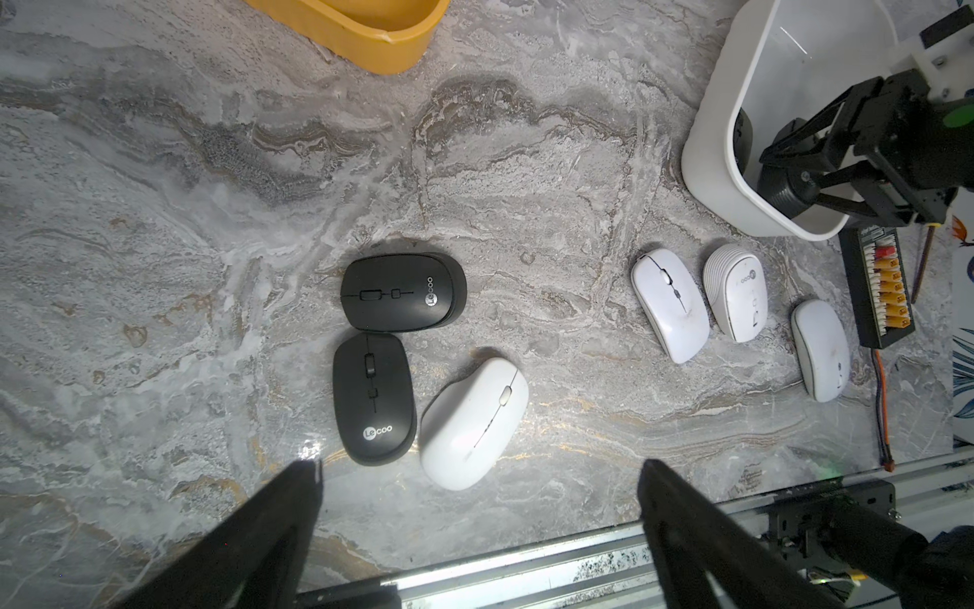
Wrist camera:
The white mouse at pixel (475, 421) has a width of 7 cm.
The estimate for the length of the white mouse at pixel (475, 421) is 11 cm.
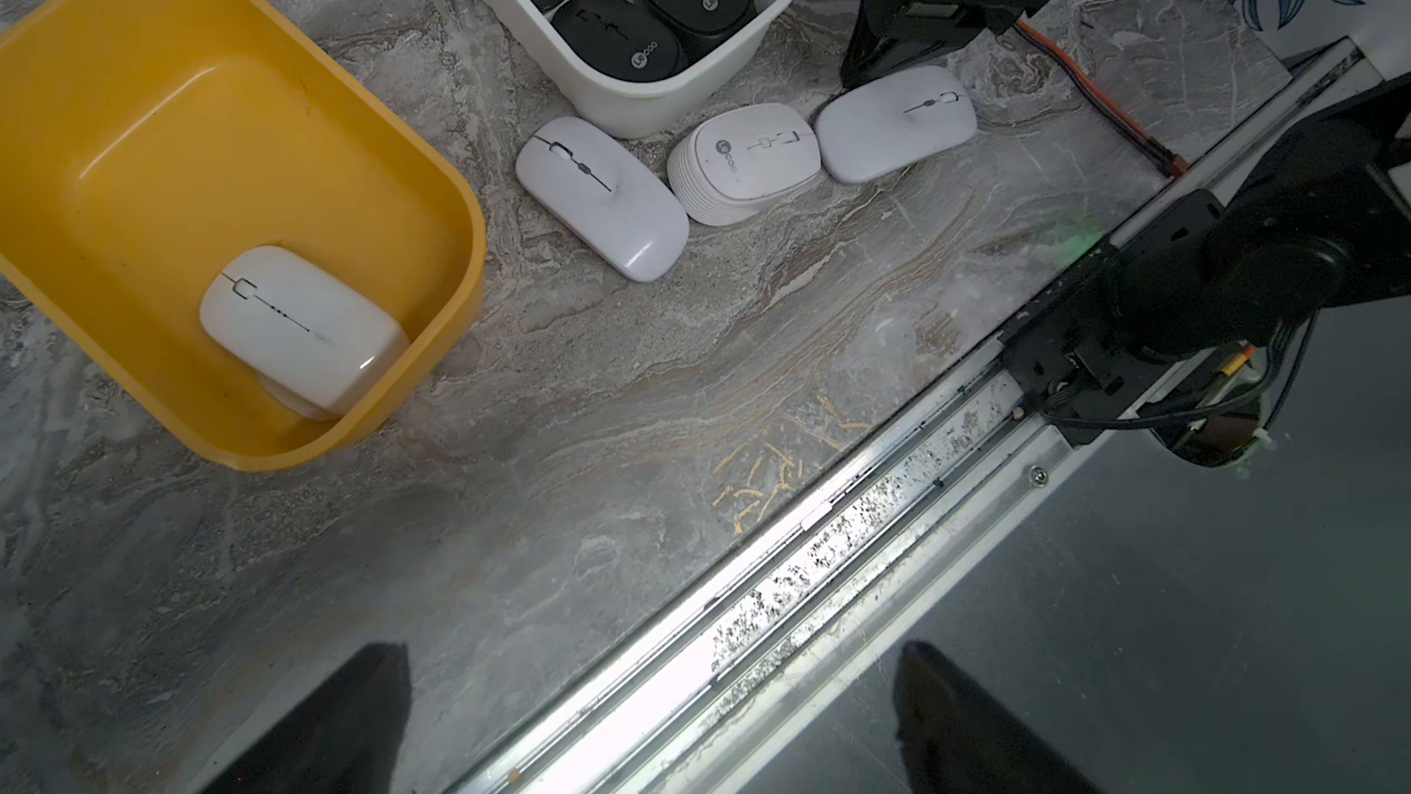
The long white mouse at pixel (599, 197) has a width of 6 cm.
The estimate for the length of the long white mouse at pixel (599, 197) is 11 cm.
